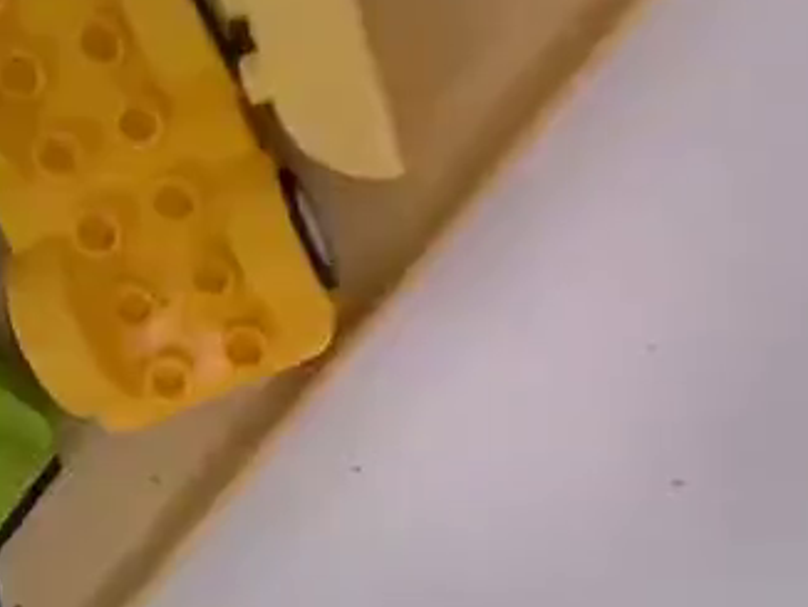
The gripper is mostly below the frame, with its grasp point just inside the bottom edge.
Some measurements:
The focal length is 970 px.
Query: How far away does the pale yellow block at pixel (311, 50) sit from the point where this was shot?
Result: approx. 176 mm
Query: With respect to the gripper, is the pale yellow block at pixel (311, 50) located on the left or on the right?
Result: left
